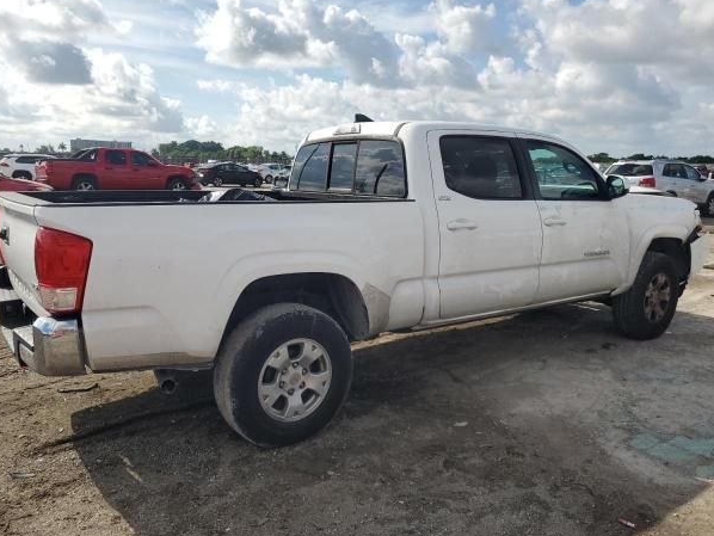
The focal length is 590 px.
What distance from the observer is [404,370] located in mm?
4800

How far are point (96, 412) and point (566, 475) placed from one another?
2945mm

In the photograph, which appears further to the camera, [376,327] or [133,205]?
[376,327]

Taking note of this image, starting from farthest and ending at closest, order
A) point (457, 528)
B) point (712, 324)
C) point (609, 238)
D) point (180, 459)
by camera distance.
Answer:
point (712, 324)
point (609, 238)
point (180, 459)
point (457, 528)

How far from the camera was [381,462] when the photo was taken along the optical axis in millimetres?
3306

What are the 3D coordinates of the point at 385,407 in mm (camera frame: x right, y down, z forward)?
(192, 959, 4054)

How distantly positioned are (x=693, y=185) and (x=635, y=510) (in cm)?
1857

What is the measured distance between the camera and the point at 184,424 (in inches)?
147

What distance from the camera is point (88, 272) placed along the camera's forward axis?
274 centimetres

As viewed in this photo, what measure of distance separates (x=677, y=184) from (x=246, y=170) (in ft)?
67.8

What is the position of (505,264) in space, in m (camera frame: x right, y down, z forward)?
(1.08, -0.03, 4.31)

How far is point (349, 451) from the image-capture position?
3.43m

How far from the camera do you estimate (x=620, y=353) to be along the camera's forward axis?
5.31 meters

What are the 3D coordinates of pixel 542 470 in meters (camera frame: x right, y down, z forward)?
(1.02, 1.11, 3.24)

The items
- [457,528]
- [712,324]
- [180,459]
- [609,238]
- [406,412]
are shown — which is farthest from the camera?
[712,324]

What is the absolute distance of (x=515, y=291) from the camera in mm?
4417

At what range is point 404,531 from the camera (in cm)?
269

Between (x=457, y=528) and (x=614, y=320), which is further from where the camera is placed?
(x=614, y=320)

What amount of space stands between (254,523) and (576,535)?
147 centimetres

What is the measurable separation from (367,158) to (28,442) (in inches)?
114

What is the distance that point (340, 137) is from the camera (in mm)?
4737

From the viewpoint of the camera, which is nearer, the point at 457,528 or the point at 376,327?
the point at 457,528

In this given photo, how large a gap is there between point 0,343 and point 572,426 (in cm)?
478
